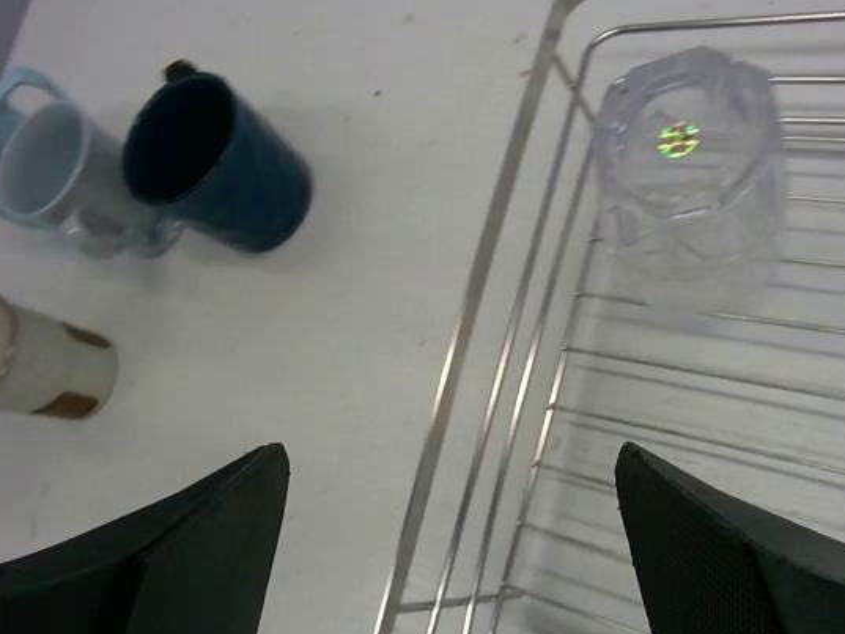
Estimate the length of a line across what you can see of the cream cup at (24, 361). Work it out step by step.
True size ≈ 6.9 cm
Edges: (20, 412), (29, 310)
Apparent size = sqrt((29 - 20)^2 + (412 - 310)^2) = 102 px
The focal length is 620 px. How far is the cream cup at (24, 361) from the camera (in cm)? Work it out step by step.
Depth = focal length * true size / apparent size = 620 * 6.9 / 102 = 41.9 cm
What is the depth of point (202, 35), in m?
0.515
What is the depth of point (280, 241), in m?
0.426
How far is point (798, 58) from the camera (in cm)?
32.2
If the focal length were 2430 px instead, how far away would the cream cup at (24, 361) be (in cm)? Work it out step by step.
Depth = focal length * true size / apparent size = 2430 * 6.9 / 102 = 164.4 cm
